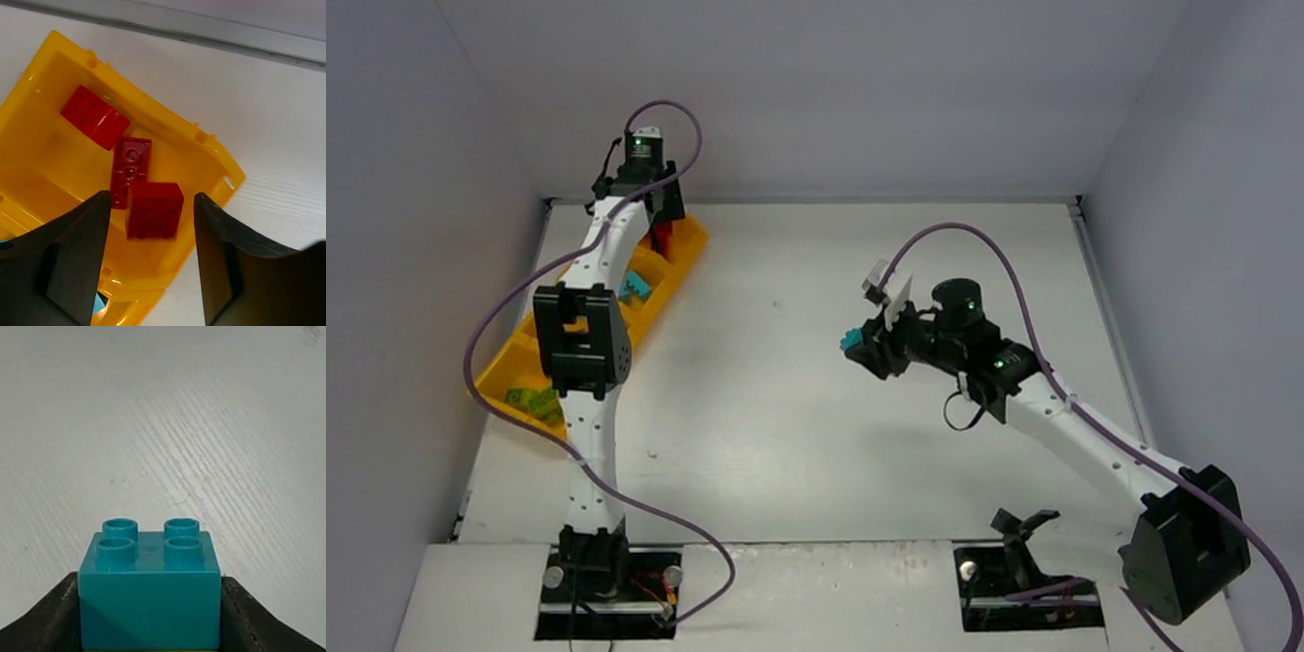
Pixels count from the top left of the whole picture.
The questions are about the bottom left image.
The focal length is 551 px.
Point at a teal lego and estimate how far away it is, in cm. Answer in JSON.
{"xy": [149, 594], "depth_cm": 12.2}
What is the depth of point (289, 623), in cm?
32.2
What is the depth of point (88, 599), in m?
0.124
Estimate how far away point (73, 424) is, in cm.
36.6
